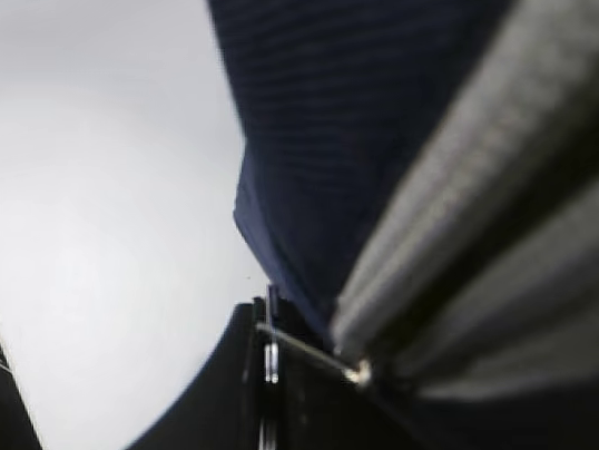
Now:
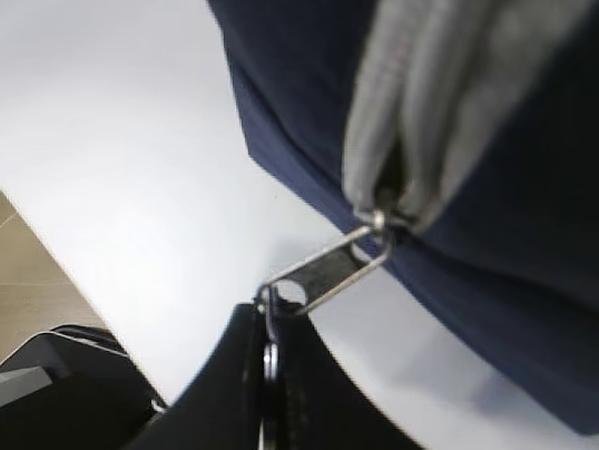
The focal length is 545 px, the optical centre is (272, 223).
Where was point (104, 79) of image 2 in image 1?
[88, 97]
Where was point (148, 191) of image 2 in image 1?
[107, 229]
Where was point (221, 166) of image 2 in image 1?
[194, 221]
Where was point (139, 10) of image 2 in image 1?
[145, 36]
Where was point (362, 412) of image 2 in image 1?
on the gripper
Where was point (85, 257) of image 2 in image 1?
[14, 289]
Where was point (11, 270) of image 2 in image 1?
out of view
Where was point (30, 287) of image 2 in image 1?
out of view
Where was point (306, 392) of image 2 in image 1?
on the gripper
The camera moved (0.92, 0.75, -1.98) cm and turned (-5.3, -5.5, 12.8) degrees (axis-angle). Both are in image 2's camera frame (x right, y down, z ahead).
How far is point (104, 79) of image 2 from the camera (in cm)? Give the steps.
Match in image 1: (88, 97)
Lens distortion: small
With the camera's turn undone = (88, 97) rotated by (5.3, 5.5, -12.8) degrees = (112, 86)
Disparity in x = 112 - 104 = 8 px, too small to triangulate
Depth by eye ≈ 22.9 cm
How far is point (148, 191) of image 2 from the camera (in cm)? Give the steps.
Match in image 1: (107, 229)
Lens distortion: small
With the camera's turn undone = (107, 229) rotated by (5.3, 5.5, -12.8) degrees = (162, 209)
Disparity in y = 209 - 191 = 18 px
Pixels from centre = 209 - 223 = -14 px
Depth = (focal length × move down - pixels from centre × move ahead) / disparity = (545 × 0.75 - (-14) × (-1.98)) / 18 = (408.75 - 27.72) / 18 = 381.03 / 18 = 21.2 cm
